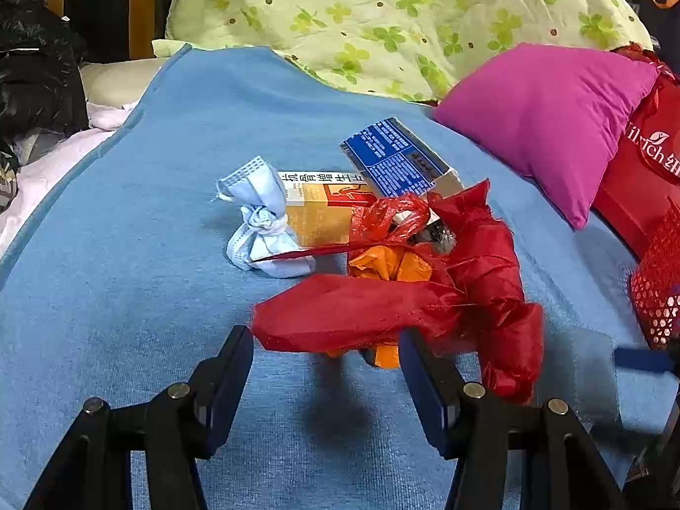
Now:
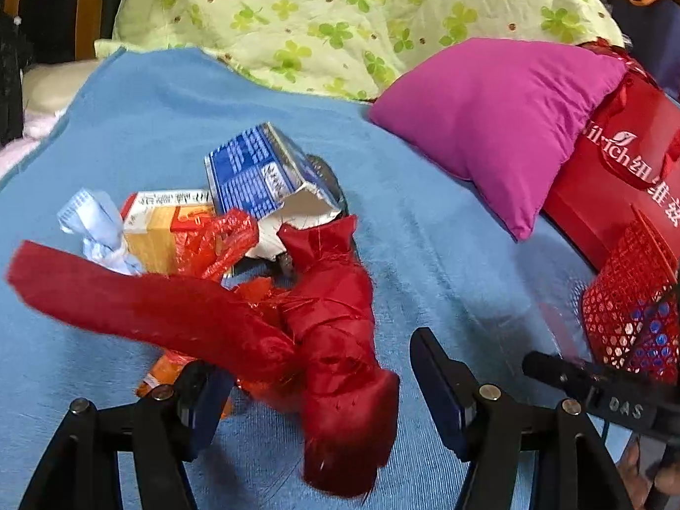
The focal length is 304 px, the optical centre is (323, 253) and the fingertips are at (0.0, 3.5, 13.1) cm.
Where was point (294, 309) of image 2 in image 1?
[459, 266]
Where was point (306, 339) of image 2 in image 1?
[473, 288]
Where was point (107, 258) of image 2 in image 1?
[273, 225]
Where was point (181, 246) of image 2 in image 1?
[358, 218]
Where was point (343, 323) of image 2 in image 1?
[501, 271]
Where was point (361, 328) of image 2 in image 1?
[513, 274]
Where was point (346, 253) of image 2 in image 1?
[489, 215]
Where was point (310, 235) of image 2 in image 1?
[455, 201]
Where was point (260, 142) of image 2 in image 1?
[394, 133]
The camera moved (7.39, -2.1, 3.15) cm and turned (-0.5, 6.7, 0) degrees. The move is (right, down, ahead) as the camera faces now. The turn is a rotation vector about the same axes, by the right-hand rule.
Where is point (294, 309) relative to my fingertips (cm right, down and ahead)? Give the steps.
Same point in image 1: (459, 266)
Lens distortion: too large to triangulate
Depth by eye ≈ 12.7 cm
Right of the camera = (x - centre x) × depth / focal length = (294 - 323) × 12.7 / 304 = -1.2 cm
Down from the camera = (y - centre y) × depth / focal length = (309 - 253) × 12.7 / 304 = 2.3 cm
From the fingertips = (right, down, depth) - fingertips = (-1.2, 2.3, 12.7) - (0.0, 3.5, 13.1) = (-1.2, -1.2, -0.4) cm
Would the fingertips close on that exact spot? maybe
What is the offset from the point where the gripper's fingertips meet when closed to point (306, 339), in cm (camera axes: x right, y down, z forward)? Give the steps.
Same point in image 1: (473, 288)
Lens distortion: too large to triangulate
Depth by eye ≈ 12.0 cm
Right of the camera = (x - centre x) × depth / focal length = (306 - 323) × 12.0 / 304 = -0.7 cm
Down from the camera = (y - centre y) × depth / focal length = (339 - 253) × 12.0 / 304 = 3.4 cm
From the fingertips = (right, down, depth) - fingertips = (-0.7, 3.4, 12.0) - (0.0, 3.5, 13.1) = (-0.7, -0.1, -1.1) cm
Would the fingertips close on that exact spot? yes
